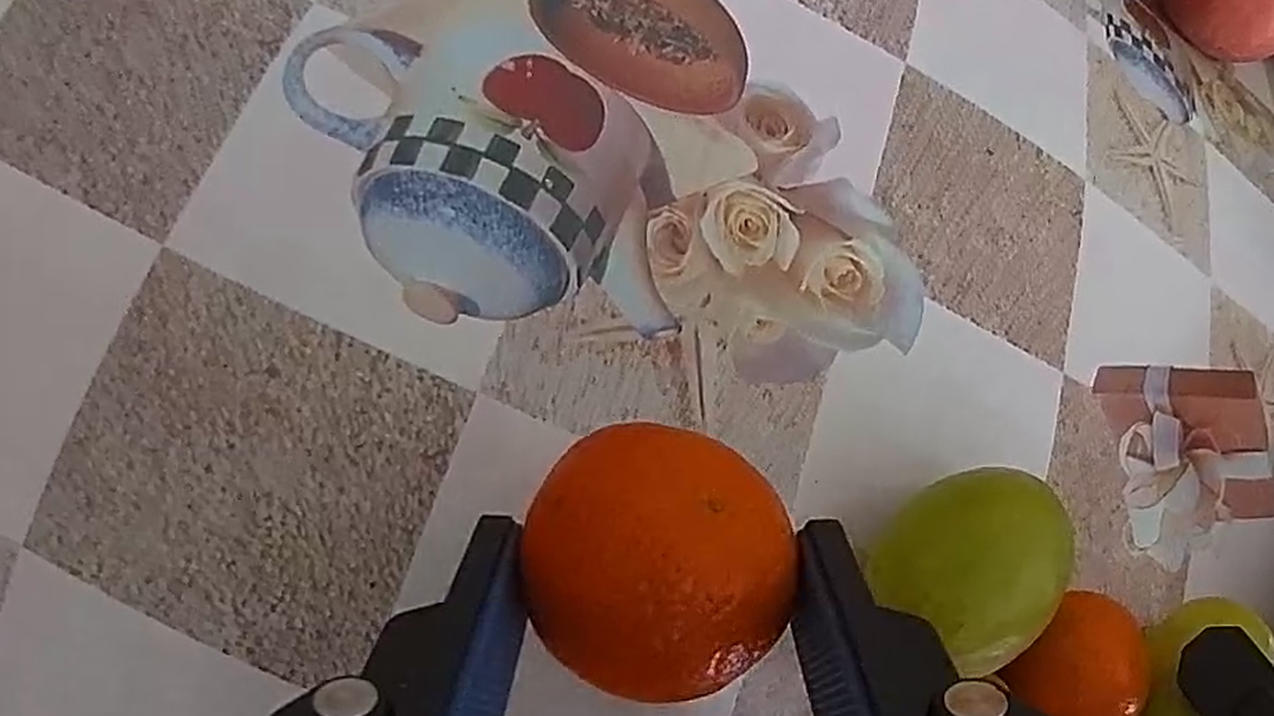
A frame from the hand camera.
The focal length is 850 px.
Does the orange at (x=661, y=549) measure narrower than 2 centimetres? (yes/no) no
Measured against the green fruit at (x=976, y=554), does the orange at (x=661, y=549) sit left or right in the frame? left
